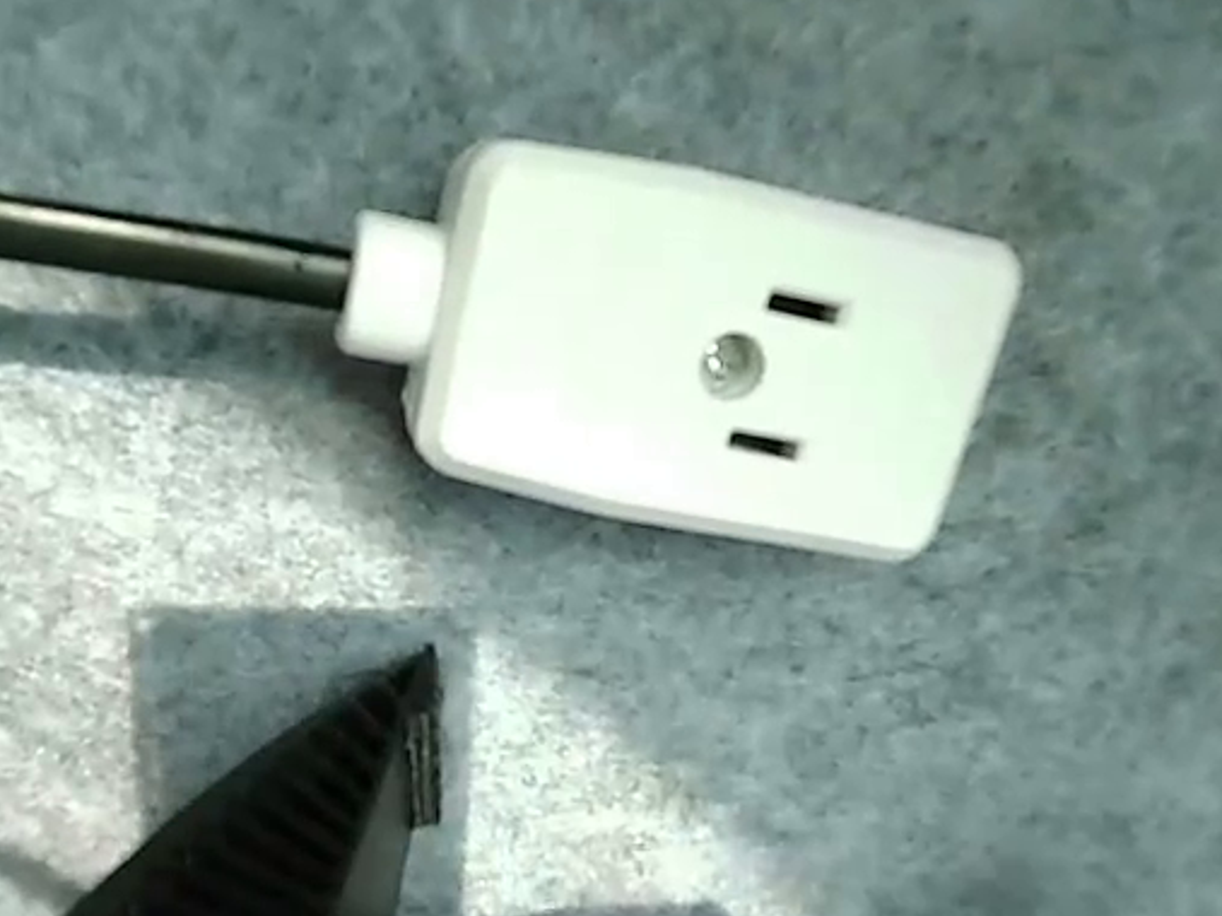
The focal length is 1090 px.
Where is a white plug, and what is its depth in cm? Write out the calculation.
Pixel: (697, 350)
Opposite edges: (353, 276), (974, 414)
Apparent span = √((974 − 353)² + (414 − 276)²) = 636 px
Physical span ≈ 5.5 cm
Distance from the camera = focal length × physical span ÷ apparent span = 1090 × 5.5 ÷ 636 = 9.4 cm
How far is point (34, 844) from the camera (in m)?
0.126
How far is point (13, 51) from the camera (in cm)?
10.0
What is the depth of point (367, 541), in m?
0.116
